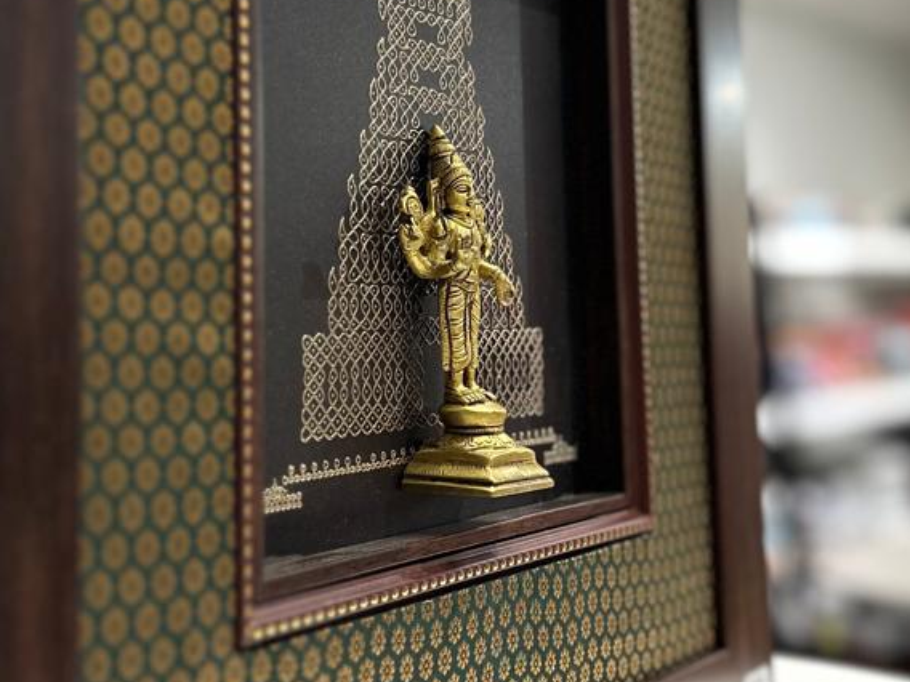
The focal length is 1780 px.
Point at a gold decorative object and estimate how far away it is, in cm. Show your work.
Pixel: (460, 280)
Edge pixels: (434, 124), (484, 493)
Size in pixels = sqrt((484 - 434)^2 + (493 - 124)^2) = 372 px
Physical size ≈ 9.5 cm
Distance = focal length * physical size / size in pixels = 1780 * 9.5 / 372 = 45.5 cm
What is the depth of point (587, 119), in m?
0.53
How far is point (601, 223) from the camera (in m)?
0.52
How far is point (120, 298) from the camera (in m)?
0.35
